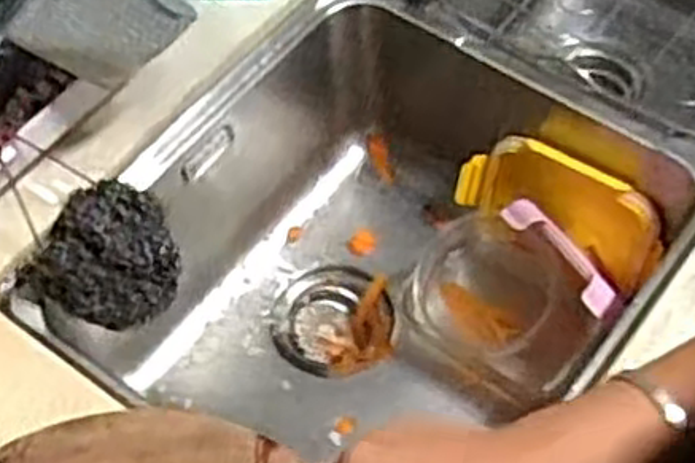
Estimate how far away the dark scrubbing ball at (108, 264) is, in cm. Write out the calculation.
Opposite edges: (156, 198), (72, 317)
True size ≈ 10.8 cm
Size in pixels = √((156 − 72)² + (317 − 198)²) = 146 px
Focal length ≈ 1030 px
Distance from the camera = focal length × true size / size in pixels = 1030 × 10.8 / 146 = 76.2 cm
